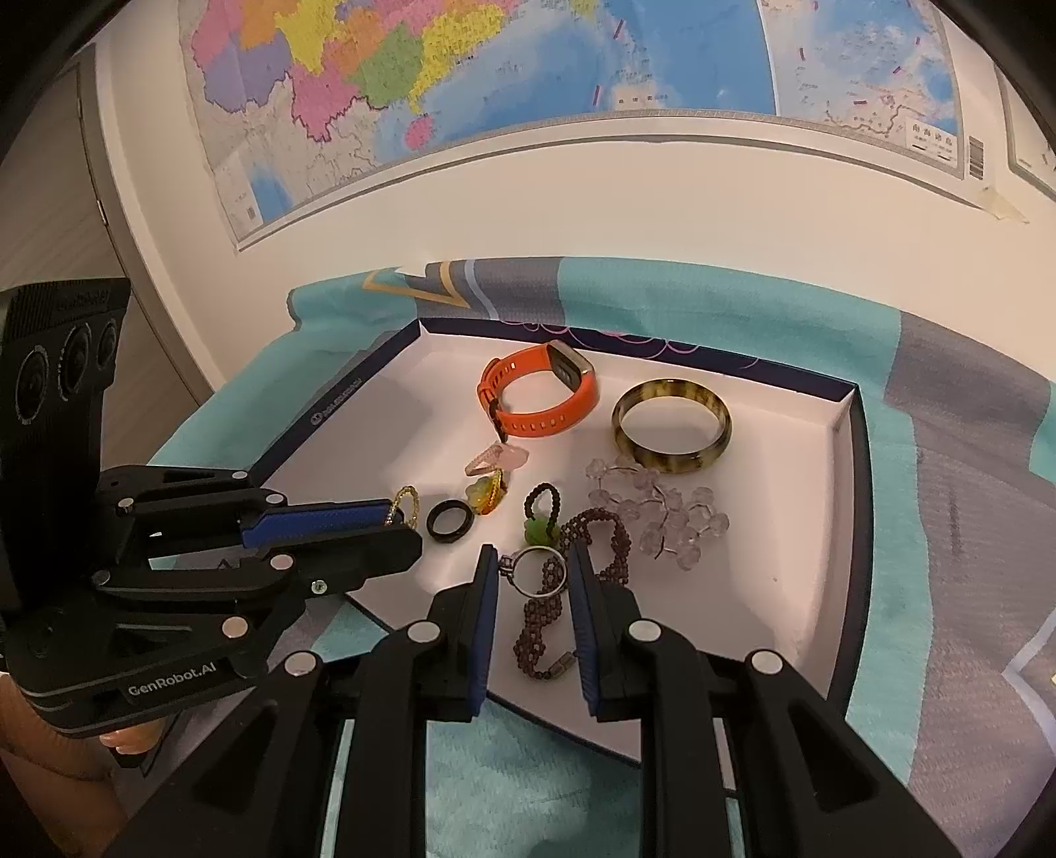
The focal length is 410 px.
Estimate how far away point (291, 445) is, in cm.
22.6
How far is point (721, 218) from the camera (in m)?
0.212
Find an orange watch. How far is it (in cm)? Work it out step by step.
Pixel: (559, 358)
Edge pixels: (485, 410), (594, 372)
Size in pixels = sqrt((594 - 485)^2 + (410 - 372)^2) = 115 px
Actual size: about 6.1 cm
Depth = focal length * actual size / size in pixels = 410 * 6.1 / 115 = 21.7 cm
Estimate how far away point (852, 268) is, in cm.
18.1
